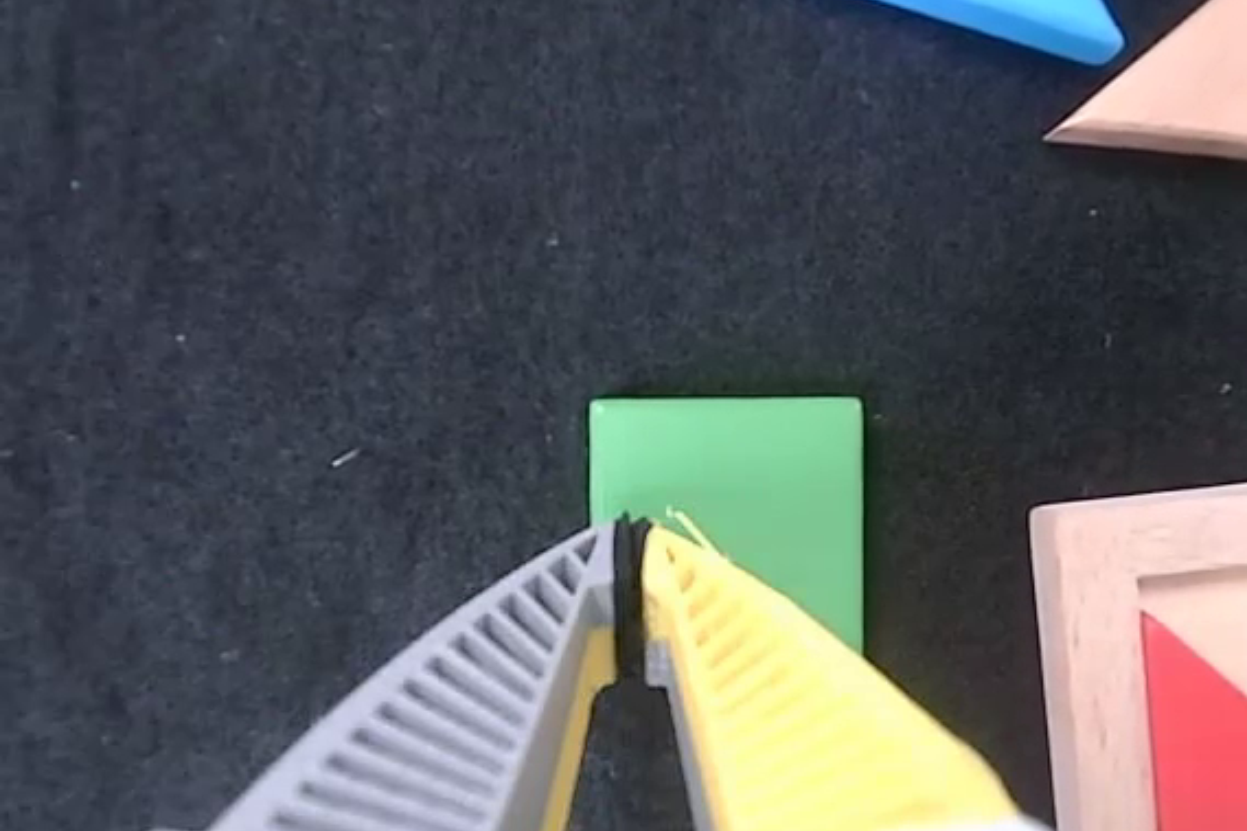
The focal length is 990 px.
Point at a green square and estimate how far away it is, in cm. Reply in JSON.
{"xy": [728, 490], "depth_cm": 12.8}
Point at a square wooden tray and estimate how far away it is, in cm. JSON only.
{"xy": [1085, 630], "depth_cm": 13.1}
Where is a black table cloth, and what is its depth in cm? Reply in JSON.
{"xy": [285, 215], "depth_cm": 13.2}
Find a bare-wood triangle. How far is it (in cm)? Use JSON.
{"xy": [1228, 73], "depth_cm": 12.8}
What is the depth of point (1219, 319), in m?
0.14
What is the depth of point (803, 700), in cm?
9.3
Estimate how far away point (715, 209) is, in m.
0.13
